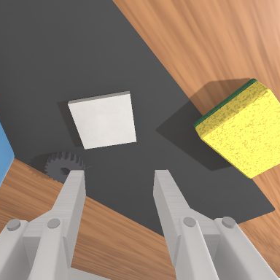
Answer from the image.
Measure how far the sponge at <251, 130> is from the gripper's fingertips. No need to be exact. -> I'd put it at 17 cm.
